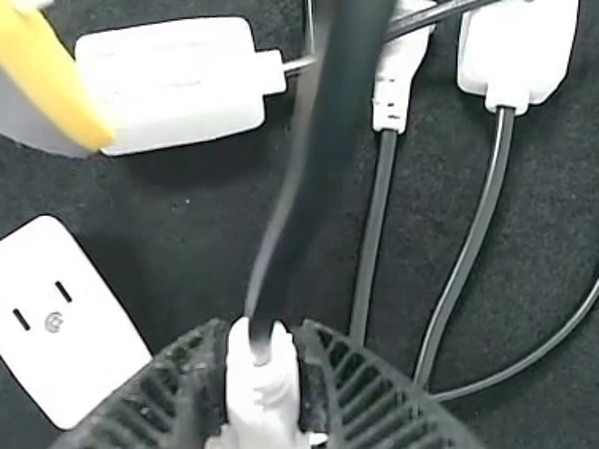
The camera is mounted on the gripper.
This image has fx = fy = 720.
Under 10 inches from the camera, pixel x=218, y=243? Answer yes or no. Yes
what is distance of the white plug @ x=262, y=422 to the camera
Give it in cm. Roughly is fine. Roughly 12 centimetres
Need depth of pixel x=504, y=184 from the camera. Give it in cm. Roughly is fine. Roughly 21 centimetres
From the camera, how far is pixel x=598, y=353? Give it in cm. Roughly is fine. Roughly 20 centimetres
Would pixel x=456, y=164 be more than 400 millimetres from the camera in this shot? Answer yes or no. No
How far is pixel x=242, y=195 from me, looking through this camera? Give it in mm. Roughly 207 millimetres
